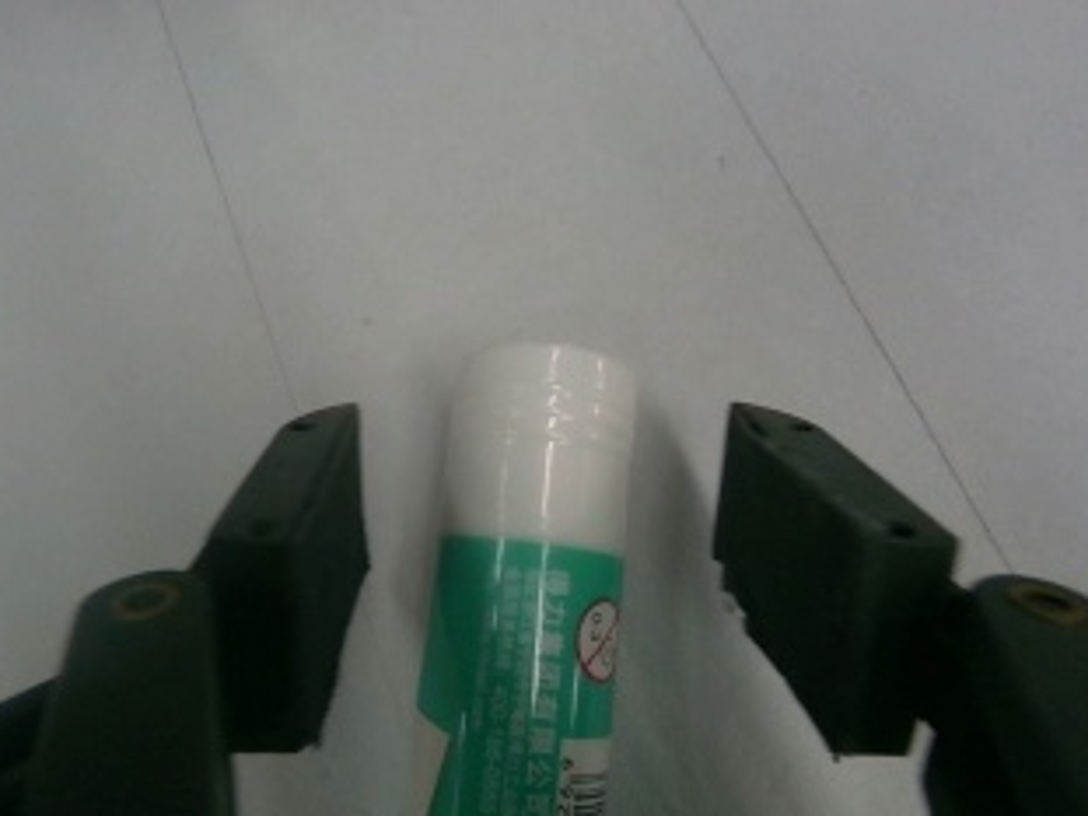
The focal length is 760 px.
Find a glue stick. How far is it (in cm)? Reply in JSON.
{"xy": [523, 604], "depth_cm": 8.9}
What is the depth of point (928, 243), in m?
0.13
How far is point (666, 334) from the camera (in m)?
0.12
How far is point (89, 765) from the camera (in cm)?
4.6
